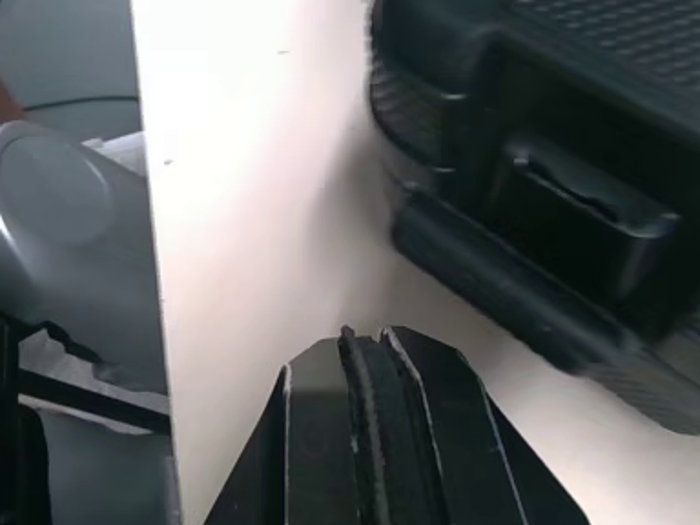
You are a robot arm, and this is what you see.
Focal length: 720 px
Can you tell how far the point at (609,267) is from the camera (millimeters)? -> 74
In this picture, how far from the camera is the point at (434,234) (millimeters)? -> 88
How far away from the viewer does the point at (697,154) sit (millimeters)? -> 63
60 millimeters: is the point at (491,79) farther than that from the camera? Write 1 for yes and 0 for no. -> 1
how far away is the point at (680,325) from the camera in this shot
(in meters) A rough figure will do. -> 0.07
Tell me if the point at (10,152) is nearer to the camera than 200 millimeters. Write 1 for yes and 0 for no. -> 0
